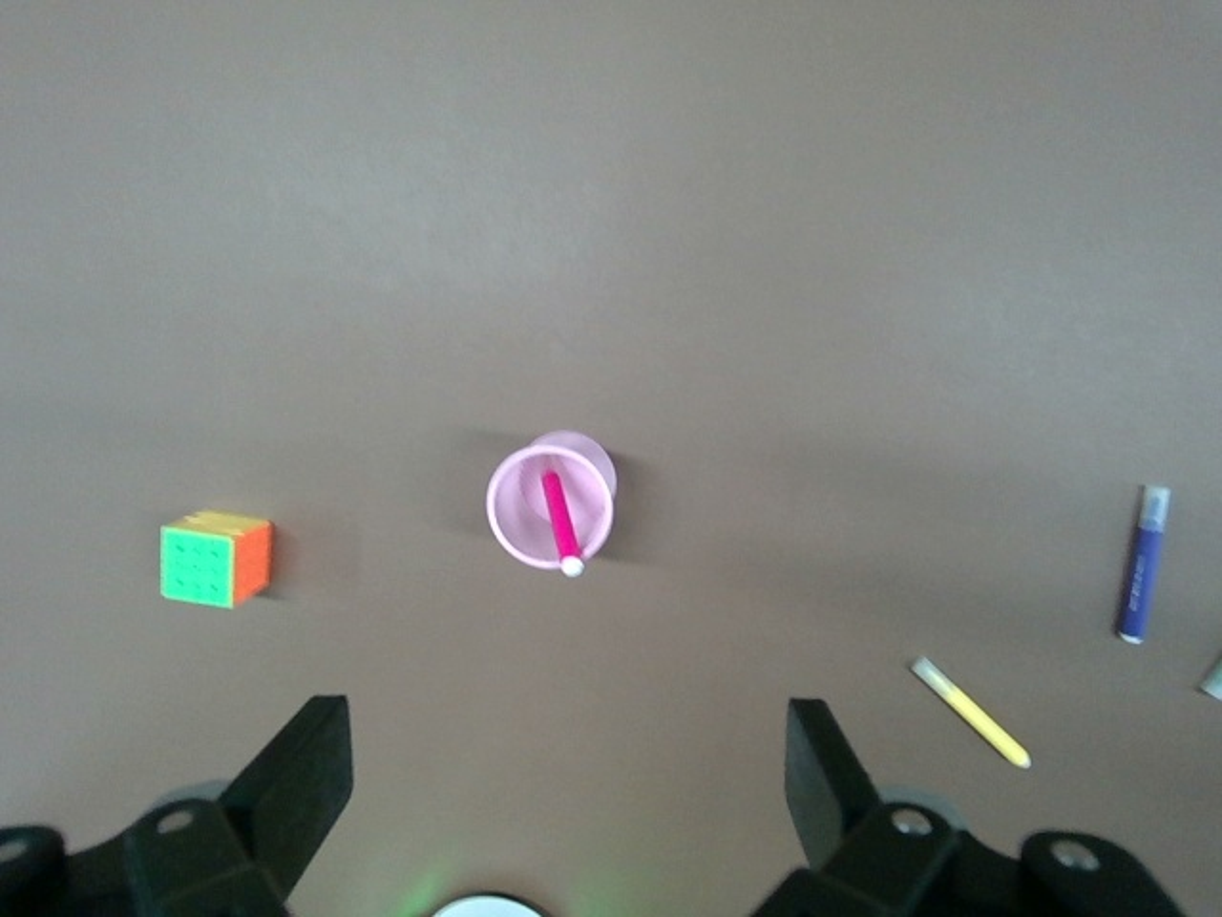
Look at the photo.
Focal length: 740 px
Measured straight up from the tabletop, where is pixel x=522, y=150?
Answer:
~0.0 cm
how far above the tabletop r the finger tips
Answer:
~45.9 cm
